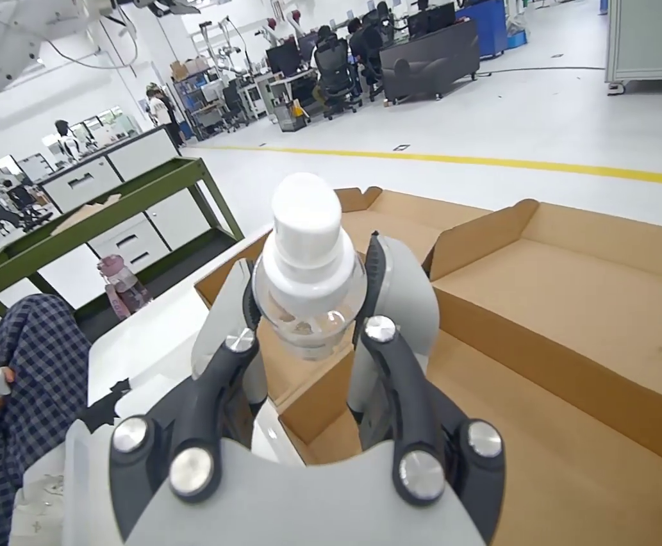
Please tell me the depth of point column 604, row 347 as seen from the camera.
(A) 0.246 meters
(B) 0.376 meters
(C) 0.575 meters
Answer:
A
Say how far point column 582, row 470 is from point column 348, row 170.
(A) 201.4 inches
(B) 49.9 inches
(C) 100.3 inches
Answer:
C
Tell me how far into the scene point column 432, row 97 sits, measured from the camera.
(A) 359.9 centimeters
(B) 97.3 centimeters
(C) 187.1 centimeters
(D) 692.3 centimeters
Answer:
A
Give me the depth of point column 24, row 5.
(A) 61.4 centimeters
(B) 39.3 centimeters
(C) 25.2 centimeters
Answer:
B
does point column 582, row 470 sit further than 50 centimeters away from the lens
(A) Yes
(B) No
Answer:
B
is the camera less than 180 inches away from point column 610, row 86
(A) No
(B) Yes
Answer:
B
